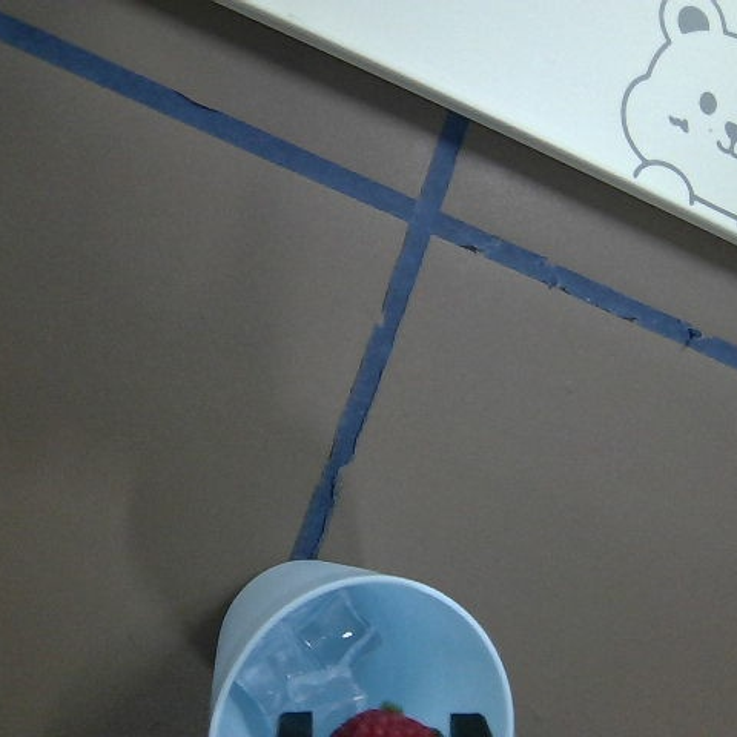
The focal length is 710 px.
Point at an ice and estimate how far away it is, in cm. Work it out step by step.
Location: (298, 668)
Endpoints: (253, 710), (373, 630)
Span in the image = sqrt((373 - 253)^2 + (710 - 630)^2) = 144 px
Physical span ≈ 4.7 cm
Distance = focal length * physical span / span in the image = 710 * 4.7 / 144 = 23.2 cm
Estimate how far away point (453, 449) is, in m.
0.270
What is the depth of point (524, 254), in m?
0.284
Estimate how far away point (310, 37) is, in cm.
26.3
